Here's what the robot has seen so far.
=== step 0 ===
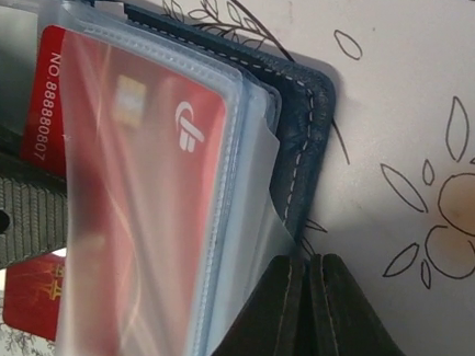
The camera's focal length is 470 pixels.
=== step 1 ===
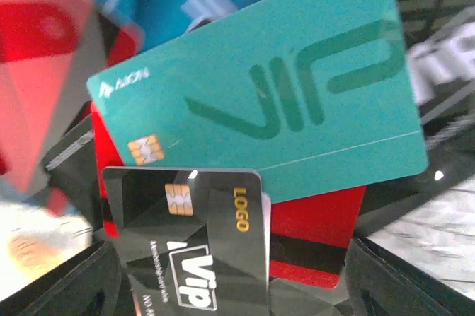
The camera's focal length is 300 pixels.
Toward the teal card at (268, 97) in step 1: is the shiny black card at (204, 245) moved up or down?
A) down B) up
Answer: B)
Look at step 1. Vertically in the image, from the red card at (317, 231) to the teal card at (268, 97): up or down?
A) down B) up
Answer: B)
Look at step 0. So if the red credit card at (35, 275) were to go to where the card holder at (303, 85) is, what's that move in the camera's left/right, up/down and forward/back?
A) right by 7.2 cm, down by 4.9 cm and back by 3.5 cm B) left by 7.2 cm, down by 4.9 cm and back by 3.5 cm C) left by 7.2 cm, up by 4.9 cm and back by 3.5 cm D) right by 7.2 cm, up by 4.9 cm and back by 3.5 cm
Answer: D)
